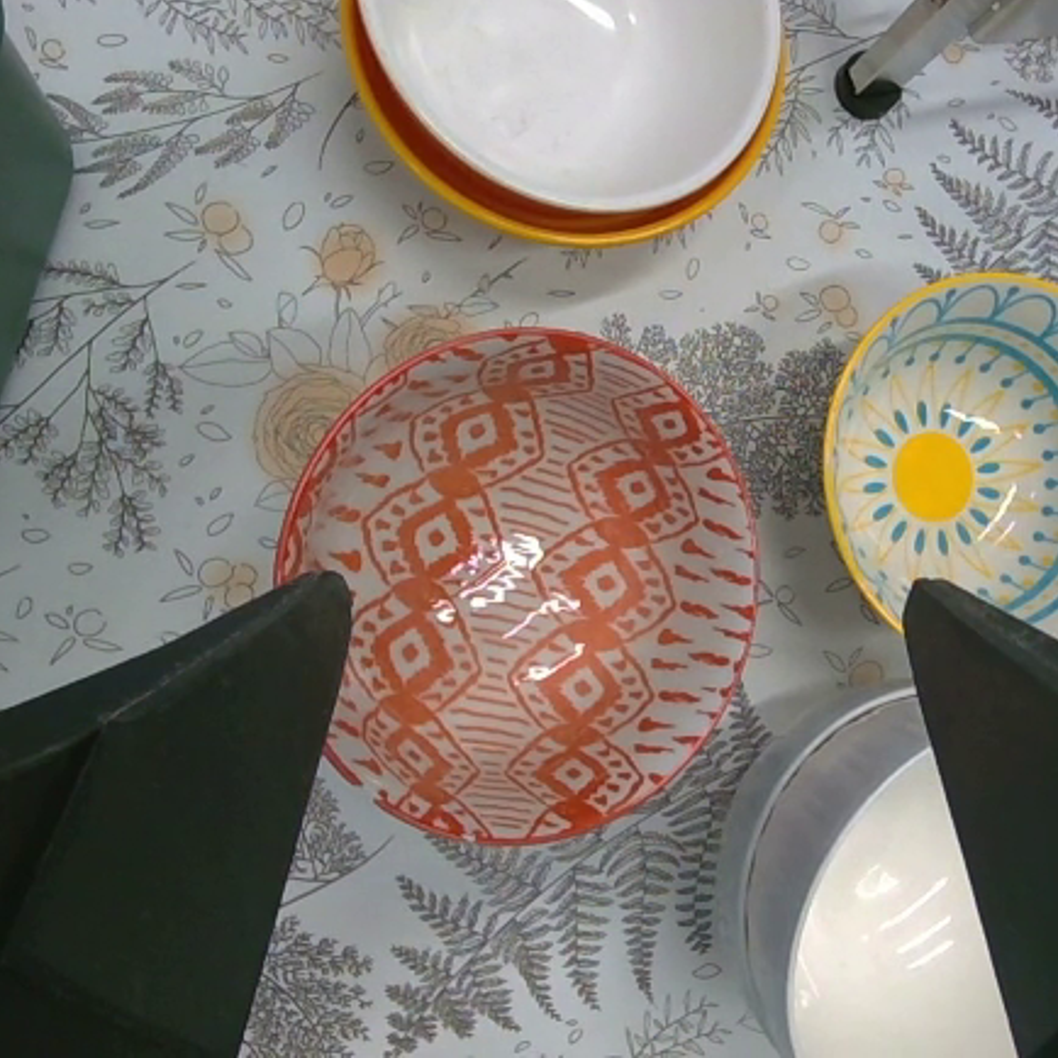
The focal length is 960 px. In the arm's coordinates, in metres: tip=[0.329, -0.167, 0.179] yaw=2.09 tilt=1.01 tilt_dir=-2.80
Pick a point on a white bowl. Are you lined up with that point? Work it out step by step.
White bowl: at (581, 35)
Where the gripper would land if it went straight down: (516, 591)
Offset right in the picture ≈ 0.017 m
Offset up in the picture ≈ 0.170 m
Picture right, in the arm's axes = (cos(yaw), sin(yaw)) = (cos(2.09), sin(2.09)) = (-0.496, 0.868)
Picture up, in the arm's axes = (-sin(yaw), cos(yaw)) = (-0.868, -0.496)
Move = offset right · picture right + offset up · picture up = 0.017 · (-0.496, 0.868) + 0.170 · (-0.868, -0.496) = (-0.156, -0.070) m
New position = tip + move = (0.329, -0.167) + (-0.156, -0.070) = (0.173, -0.237) m
Distance to move = √((-0.156)² + (-0.070)²) = 0.171 m
Lined up (within 0.02 m)? 0.171 ≥ 0.02, so no
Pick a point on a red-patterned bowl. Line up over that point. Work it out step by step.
Red-patterned bowl: at (525, 503)
Where the gripper would land if it went straight down: (516, 591)
Offset right in the picture ≈ 0.001 m
Offset up in the picture ≈ 0.024 m
Picture right, in the arm's axes = (cos(yaw), sin(yaw)) = (cos(2.09), sin(2.09)) = (-0.496, 0.868)
Picture up, in the arm's axes = (-sin(yaw), cos(yaw)) = (-0.868, -0.496)
Move = offset right · picture right + offset up · picture up = 0.001 · (-0.496, 0.868) + 0.024 · (-0.868, -0.496) = (-0.021, -0.011) m
New position = tip + move = (0.329, -0.167) + (-0.021, -0.011) = (0.308, -0.178) m
Distance to move = √((-0.021)² + (-0.011)²) = 0.024 m
Lined up to begin with (within 0.02 m)? 0.024 ≥ 0.02, so no
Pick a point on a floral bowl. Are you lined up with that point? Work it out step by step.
Floral bowl: at (998, 422)
Where the gripper would land if it went straight down: (516, 591)
Offset right in the picture ≈ 0.170 m
Offset up in the picture ≈ 0.058 m
Picture right, in the arm's axes = (cos(yaw), sin(yaw)) = (cos(2.09), sin(2.09)) = (-0.496, 0.868)
Picture up, in the arm's axes = (-sin(yaw), cos(yaw)) = (-0.868, -0.496)
Move = offset right · picture right + offset up · picture up = 0.170 · (-0.496, 0.868) + 0.058 · (-0.868, -0.496) = (-0.135, 0.119) m
New position = tip + move = (0.329, -0.167) + (-0.135, 0.119) = (0.194, -0.048) m
Distance to move = √((-0.135)² + 0.119²) = 0.180 m
Lined up (within 0.02 m)? 0.180 ≥ 0.02, so no
